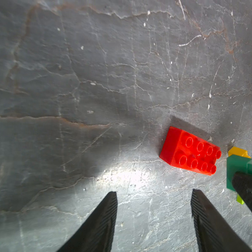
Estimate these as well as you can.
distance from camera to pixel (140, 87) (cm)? 11.8cm.
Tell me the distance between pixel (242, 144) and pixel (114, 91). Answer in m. 0.211m.
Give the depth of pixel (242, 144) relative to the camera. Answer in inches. 7.5in.
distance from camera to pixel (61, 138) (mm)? 106mm.
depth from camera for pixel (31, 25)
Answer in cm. 9.1cm.
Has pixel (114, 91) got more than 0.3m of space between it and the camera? No.
